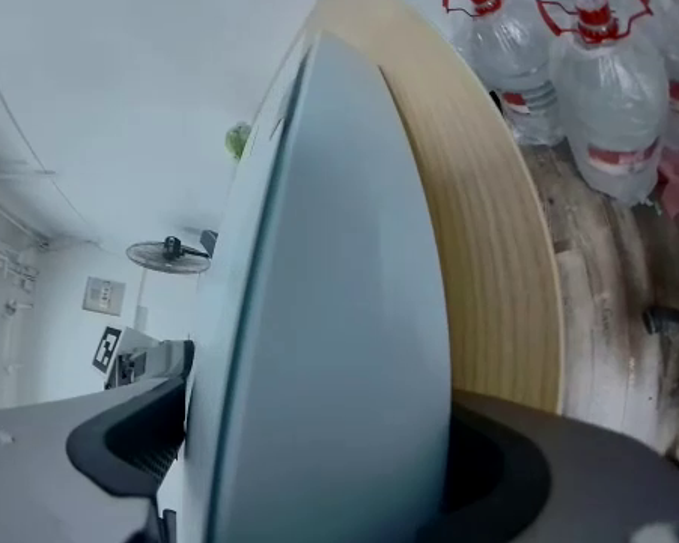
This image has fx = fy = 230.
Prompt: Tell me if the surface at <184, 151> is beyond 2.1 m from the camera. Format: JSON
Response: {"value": false}

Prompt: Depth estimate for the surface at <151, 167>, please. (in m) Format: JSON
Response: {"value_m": 1.095}

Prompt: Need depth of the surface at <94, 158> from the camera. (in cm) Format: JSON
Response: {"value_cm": 89.2}

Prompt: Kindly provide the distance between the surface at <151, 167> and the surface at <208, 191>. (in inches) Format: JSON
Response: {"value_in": 16.8}

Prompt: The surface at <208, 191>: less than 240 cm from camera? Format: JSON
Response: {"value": true}

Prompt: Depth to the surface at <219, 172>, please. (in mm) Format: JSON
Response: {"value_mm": 1202}

